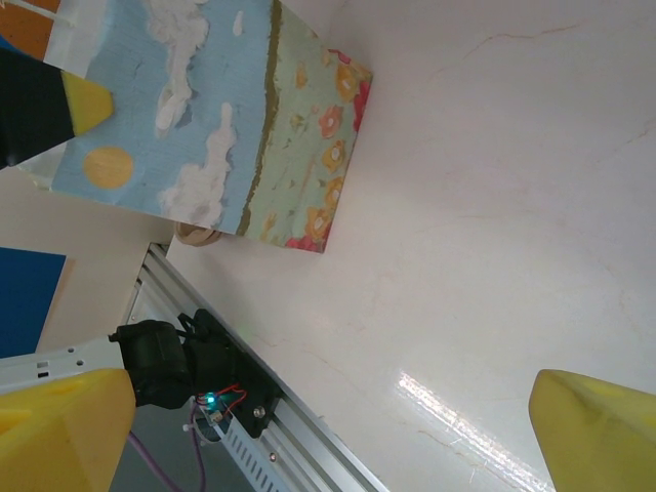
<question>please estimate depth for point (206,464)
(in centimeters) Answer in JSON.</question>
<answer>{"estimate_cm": 53.2}</answer>
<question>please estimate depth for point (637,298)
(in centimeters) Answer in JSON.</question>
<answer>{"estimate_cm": 26.7}</answer>
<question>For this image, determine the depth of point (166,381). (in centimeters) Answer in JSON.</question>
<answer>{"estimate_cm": 41.3}</answer>
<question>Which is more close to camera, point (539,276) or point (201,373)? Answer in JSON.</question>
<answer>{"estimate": "point (539,276)"}</answer>
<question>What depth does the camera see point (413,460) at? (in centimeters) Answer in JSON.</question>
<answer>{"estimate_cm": 34.9}</answer>
